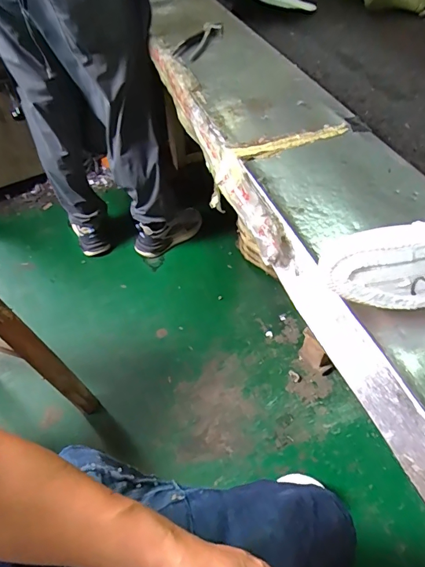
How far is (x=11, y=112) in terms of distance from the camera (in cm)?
148.5

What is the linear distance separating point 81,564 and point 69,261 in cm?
122.5

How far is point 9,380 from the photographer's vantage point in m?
1.138

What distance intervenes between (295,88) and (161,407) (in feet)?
2.645

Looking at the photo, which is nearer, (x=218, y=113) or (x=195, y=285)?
(x=218, y=113)

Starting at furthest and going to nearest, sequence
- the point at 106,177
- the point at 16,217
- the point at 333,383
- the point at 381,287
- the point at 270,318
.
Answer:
1. the point at 106,177
2. the point at 16,217
3. the point at 270,318
4. the point at 333,383
5. the point at 381,287

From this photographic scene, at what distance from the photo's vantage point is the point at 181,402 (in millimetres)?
1092

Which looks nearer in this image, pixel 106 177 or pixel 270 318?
pixel 270 318

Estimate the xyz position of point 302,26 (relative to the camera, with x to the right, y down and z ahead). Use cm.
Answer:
(25.2, -71.8, 115.7)

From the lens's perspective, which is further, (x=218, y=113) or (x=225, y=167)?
(x=218, y=113)

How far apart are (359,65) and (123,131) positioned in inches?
24.03

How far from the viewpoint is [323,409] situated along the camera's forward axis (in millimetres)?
1078

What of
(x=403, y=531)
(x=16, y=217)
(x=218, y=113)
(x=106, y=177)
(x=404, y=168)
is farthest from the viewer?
(x=106, y=177)

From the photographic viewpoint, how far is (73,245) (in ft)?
4.900

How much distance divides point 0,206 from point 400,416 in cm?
178.5

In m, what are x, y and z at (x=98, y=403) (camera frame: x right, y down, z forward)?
(-0.300, 0.315, 1.083)

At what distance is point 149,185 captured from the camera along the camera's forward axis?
1.253m

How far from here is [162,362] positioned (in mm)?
1171

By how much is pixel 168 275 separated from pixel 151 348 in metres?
0.287

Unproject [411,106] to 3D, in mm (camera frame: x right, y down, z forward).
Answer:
(385, -340, 797)

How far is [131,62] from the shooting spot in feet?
3.315

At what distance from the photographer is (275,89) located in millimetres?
759

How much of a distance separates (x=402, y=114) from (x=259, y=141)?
1.075 ft
